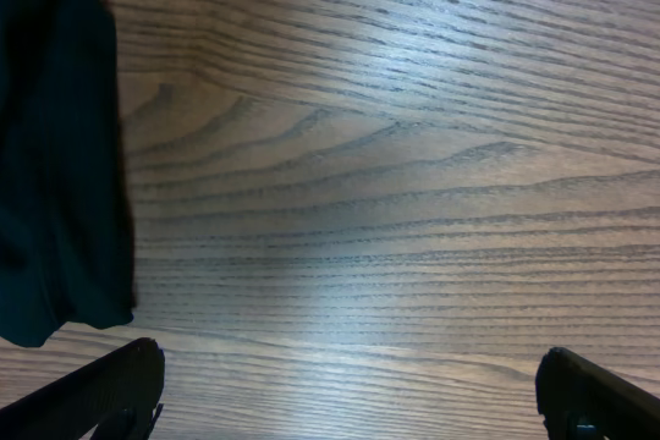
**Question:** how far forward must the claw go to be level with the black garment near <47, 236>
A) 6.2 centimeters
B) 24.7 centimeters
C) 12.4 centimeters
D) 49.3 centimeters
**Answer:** A)

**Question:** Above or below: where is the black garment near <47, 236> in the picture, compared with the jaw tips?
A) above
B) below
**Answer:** A)

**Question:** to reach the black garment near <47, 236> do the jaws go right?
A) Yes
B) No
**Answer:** B)

